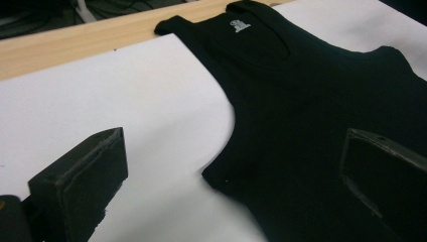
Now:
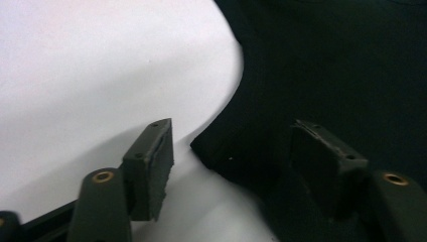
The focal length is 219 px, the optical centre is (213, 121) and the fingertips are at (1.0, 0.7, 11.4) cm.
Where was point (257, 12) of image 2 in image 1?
[244, 82]
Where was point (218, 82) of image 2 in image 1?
[217, 134]
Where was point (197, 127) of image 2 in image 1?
[205, 163]
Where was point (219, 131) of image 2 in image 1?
[218, 165]
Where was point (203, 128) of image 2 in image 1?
[209, 163]
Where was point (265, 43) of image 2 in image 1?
[250, 104]
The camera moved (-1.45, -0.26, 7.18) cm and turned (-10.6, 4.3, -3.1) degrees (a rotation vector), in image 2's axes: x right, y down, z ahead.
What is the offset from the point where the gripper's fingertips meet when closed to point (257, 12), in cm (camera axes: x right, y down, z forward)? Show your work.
Same point in image 1: (244, 82)
Lens distortion: small
Corrected for the turn = (244, 82) rotated by (10.6, -4.3, 3.1) degrees = (232, 40)
Disparity in y = 40 - 12 = 28 px
Pixels from centre = 40 - 121 = -81 px
Depth = (focal length · move down - pixels from centre · move ahead) / disparity = (219 · (-0.26) - (-81) · 7.18) / 28 = (-56.94 - (-581.58)) / 28 = 524.64 / 28 = 18.7 cm
Right of the camera = (x - centre x) · depth / focal length = (257 - 213) · 18.7 / 219 = 3.8 cm
Down from the camera = (y - centre y) · depth / focal length = (12 - 121) · 18.7 / 219 = -9.3 cm
Offset = (right, down, depth) - fingertips = (3.8, -9.3, 18.7) - (1.0, 0.7, 11.4) = (2.8, -10.0, 7.3) cm
Would closing now pinch that exact spot? no
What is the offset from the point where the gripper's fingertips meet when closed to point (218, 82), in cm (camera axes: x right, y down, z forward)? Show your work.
Same point in image 1: (217, 134)
Lens distortion: small
Corrected for the turn = (217, 134) rotated by (10.6, -4.3, 3.1) degrees = (201, 93)
Disparity in x = 201 - 218 = -17 px
Pixels from centre = 201 - 213 = -12 px
Depth = (focal length · move right - pixels from centre · move ahead) / disparity = (219 · (-1.45) - (-12) · 7.18) / (-17) = (-317.55 - (-86.16)) / (-17) = -231.39 / (-17) = 13.6 cm
Right of the camera = (x - centre x) · depth / focal length = (218 - 213) · 13.6 / 219 = 0.3 cm
Down from the camera = (y - centre y) · depth / focal length = (82 - 121) · 13.6 / 219 = -2.4 cm
Offset = (right, down, depth) - fingertips = (0.3, -2.4, 13.6) - (1.0, 0.7, 11.4) = (-0.7, -3.1, 2.2) cm
Would closing now pinch that exact spot? no
